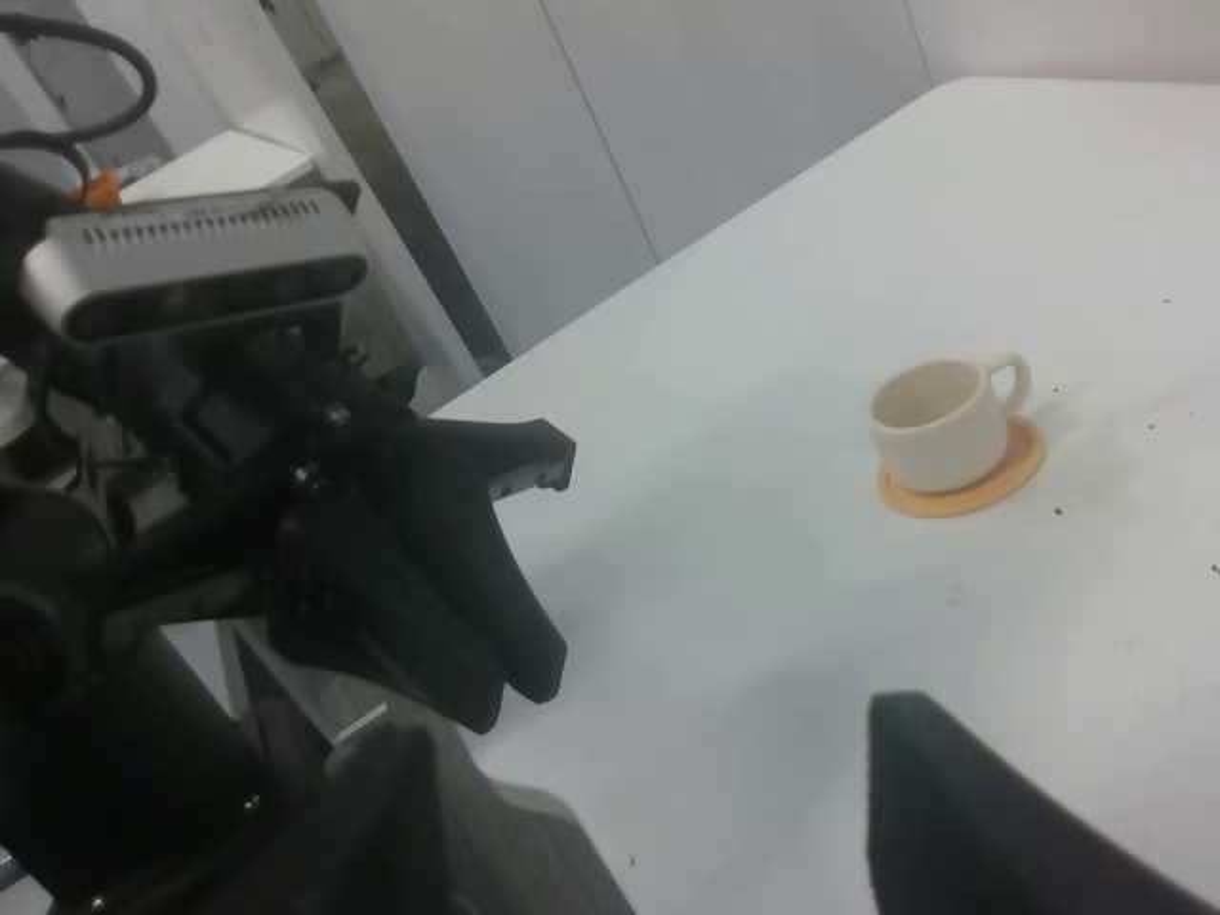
How wide is the cup, so I know how far to open the claw? Around 5.5 centimeters, I'd say.
Estimate the distance between the camera and the orange coaster. About 48.5 centimeters from the camera.
